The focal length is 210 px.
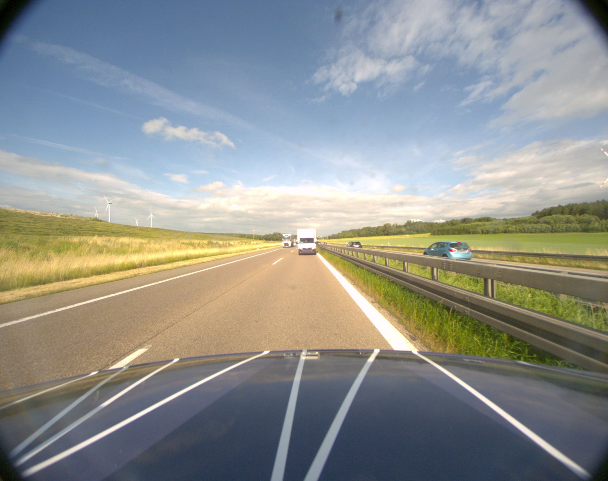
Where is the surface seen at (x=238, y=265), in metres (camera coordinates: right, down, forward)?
(-4.89, 1.70, 15.74)

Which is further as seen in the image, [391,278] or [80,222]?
[80,222]

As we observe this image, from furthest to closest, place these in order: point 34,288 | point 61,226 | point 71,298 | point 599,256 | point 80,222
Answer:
point 80,222 → point 61,226 → point 599,256 → point 34,288 → point 71,298

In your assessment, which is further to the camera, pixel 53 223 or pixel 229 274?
pixel 53 223

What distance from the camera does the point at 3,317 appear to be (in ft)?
18.5

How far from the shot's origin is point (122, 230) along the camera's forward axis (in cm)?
5556

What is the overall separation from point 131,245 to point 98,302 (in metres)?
32.1

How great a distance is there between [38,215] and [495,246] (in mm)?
92245

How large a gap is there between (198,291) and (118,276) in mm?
8966

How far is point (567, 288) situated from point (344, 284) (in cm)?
553

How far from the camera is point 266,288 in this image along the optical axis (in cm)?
770

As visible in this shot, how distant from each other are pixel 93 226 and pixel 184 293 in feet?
216

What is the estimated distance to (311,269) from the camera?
40.9 ft

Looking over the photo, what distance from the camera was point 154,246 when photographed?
34563 mm

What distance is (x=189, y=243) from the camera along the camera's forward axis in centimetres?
5150

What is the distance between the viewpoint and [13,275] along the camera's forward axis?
9.56 meters

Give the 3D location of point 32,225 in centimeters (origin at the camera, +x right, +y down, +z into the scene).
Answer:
(-4623, -300, 3614)

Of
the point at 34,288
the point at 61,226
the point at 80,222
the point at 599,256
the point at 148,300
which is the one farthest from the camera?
the point at 80,222

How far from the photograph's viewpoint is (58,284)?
10467 millimetres

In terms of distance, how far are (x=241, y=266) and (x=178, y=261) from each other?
9.34 m

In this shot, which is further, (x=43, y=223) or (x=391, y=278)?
(x=43, y=223)

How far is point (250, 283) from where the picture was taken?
28.6ft

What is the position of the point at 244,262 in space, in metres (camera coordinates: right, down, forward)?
(-5.17, 1.68, 18.16)
